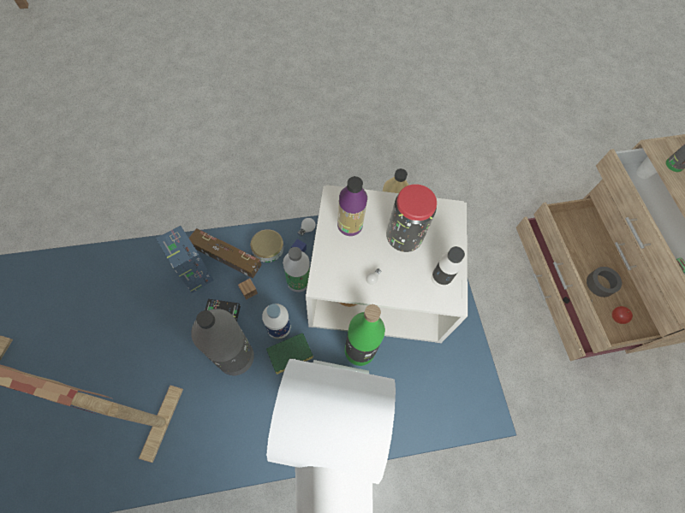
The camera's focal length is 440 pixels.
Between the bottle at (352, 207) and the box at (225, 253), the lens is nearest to the bottle.
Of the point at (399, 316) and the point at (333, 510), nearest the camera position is the point at (333, 510).
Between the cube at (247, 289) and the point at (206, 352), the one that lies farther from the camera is the cube at (247, 289).
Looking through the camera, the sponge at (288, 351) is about 41.3 in away.
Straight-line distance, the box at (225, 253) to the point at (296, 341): 11.7 in.
